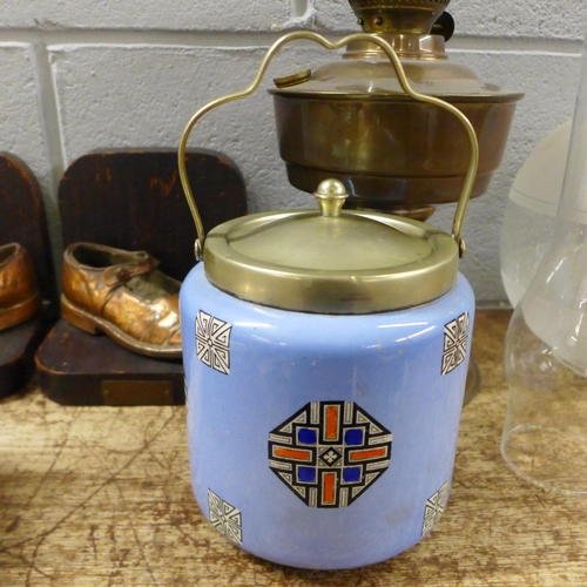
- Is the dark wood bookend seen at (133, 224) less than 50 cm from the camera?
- No.
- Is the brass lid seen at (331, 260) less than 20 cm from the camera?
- No.
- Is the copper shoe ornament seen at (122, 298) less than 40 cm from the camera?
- No.
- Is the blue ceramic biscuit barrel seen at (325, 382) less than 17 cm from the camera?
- No.
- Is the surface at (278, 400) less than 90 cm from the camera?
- Yes.
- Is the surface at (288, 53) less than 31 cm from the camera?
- No.
